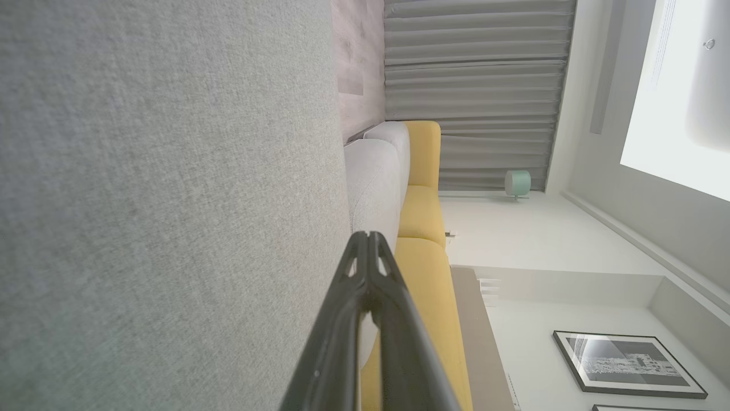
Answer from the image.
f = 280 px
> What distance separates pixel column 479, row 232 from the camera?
roughly 2.51 m
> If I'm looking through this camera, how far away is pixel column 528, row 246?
roughly 2.23 m
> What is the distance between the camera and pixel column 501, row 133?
roughly 3.35 m
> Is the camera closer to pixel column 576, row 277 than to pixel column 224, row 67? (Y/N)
N
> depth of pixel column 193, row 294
roughly 0.14 m
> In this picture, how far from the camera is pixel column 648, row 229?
roughly 2.18 m
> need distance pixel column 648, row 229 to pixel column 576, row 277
roughly 0.95 m
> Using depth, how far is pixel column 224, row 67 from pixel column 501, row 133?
roughly 3.75 m
